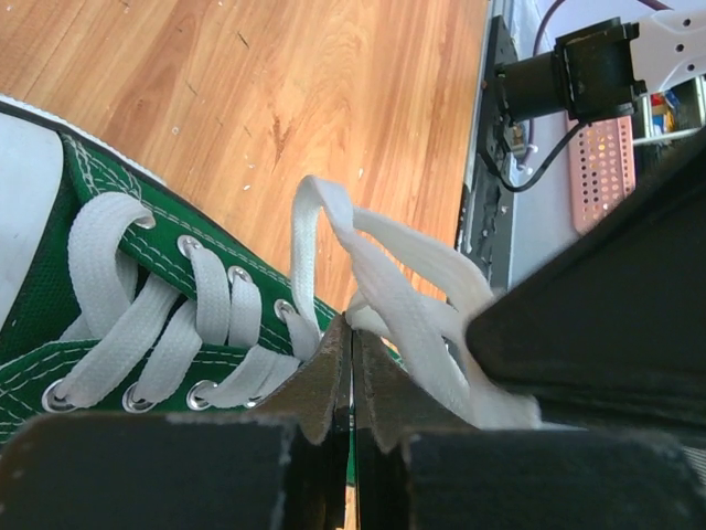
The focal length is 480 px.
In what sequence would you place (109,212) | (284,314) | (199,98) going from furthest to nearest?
(199,98), (284,314), (109,212)

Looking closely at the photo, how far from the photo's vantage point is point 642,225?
0.074m

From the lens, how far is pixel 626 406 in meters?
0.069

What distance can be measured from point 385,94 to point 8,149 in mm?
260

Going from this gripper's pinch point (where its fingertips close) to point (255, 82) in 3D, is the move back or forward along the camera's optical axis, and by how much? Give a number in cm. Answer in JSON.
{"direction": "forward", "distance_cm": 7.9}

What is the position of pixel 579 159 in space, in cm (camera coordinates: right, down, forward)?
(40.3, -18.7, 84.0)

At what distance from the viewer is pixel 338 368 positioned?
10.0cm

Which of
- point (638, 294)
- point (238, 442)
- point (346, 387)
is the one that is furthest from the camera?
point (346, 387)

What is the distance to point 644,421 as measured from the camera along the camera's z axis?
0.070m

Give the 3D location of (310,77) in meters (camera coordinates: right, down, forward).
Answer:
(-0.023, -0.103, 0.263)

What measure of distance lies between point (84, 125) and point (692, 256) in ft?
0.570

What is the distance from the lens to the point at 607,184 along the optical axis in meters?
0.807

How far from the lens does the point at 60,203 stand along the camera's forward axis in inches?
4.45

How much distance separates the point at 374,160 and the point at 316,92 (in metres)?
0.063

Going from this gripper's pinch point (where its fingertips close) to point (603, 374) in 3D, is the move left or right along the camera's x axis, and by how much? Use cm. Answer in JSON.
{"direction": "right", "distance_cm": 3.6}

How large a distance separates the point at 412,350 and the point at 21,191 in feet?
0.306

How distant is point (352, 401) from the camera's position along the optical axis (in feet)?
0.286

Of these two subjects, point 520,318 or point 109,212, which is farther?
point 109,212

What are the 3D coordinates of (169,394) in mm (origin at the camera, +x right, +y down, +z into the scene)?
(-47, 33, 122)

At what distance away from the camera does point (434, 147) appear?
1.267 feet

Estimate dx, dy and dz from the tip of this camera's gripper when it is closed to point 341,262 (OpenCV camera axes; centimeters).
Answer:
(-0.6, -2.0, 12.2)

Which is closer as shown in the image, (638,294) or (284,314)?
(638,294)

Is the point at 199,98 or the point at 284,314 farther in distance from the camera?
the point at 199,98

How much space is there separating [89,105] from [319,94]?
134 millimetres

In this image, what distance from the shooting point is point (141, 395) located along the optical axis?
118 mm

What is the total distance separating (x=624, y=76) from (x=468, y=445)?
1.593 feet

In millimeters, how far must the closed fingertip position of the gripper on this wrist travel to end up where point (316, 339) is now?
12
